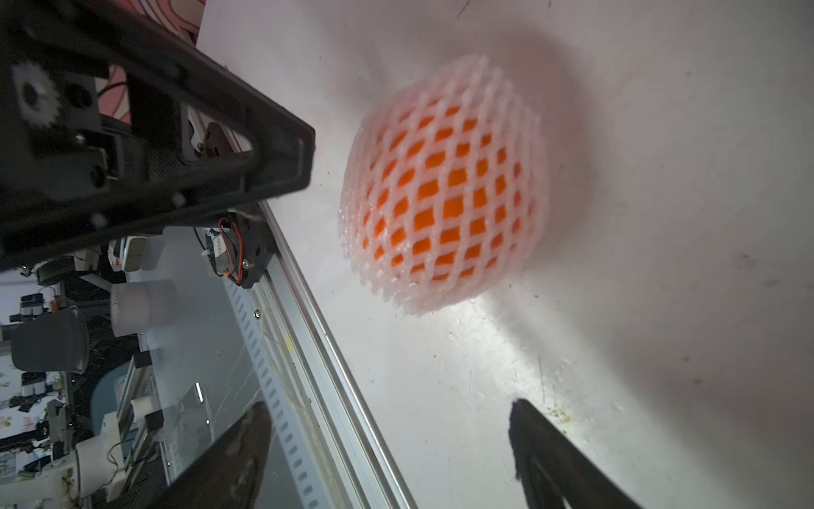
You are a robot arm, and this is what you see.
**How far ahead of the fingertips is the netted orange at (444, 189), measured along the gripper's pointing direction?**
Something like 32 millimeters.

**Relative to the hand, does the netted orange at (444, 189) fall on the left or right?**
Going by the photo, right.

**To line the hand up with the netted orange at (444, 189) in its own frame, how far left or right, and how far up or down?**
Shift 16 millimeters right and 63 millimeters up.

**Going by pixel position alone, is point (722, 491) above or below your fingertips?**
In the picture, point (722, 491) is below the fingertips.

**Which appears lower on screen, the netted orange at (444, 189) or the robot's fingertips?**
In the camera image, the robot's fingertips appear lower than the netted orange at (444, 189).

